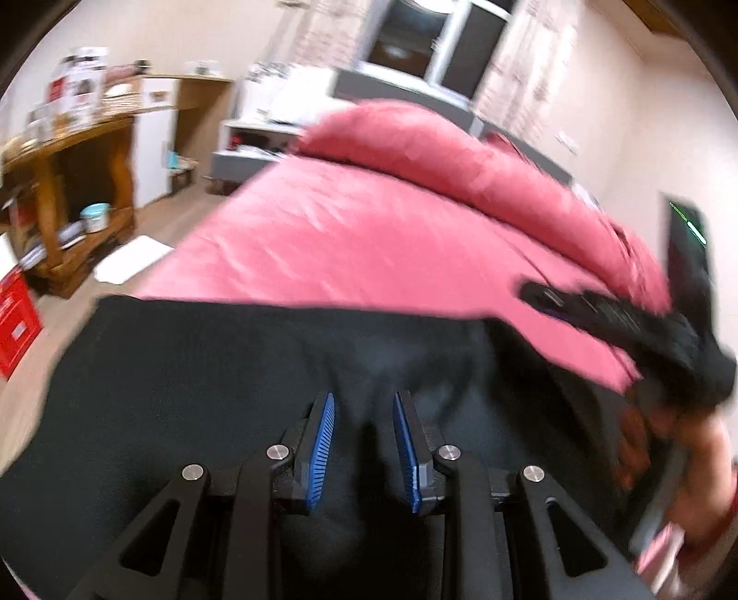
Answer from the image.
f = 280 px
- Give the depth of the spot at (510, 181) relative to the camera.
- Around 57.7 centimeters.
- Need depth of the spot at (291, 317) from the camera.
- That's 18.3 centimeters.
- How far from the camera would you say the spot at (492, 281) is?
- Close to 33.6 centimeters.
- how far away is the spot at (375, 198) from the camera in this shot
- Depth: 44.8 centimeters.
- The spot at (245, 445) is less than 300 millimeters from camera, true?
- Yes.
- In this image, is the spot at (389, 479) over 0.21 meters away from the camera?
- No.
